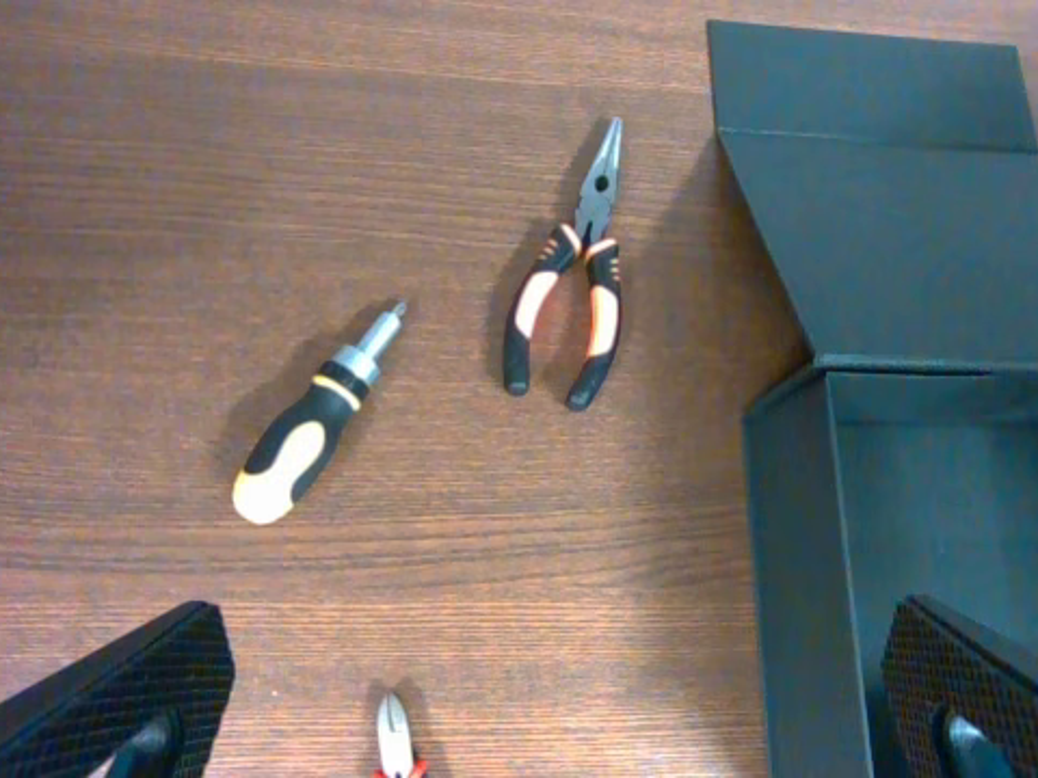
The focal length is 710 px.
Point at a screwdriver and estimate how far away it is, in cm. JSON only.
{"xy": [293, 452], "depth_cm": 29.3}
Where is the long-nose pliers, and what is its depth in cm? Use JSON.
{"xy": [576, 240], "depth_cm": 35.2}
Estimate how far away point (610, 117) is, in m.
0.393
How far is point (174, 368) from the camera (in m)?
0.327
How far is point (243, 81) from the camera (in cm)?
37.3
